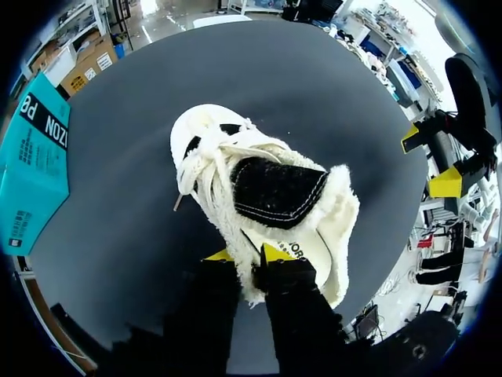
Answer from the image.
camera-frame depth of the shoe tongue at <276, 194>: Approximately 0.079 meters.
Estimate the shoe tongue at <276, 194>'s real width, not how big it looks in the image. Approximately 0.033 meters.
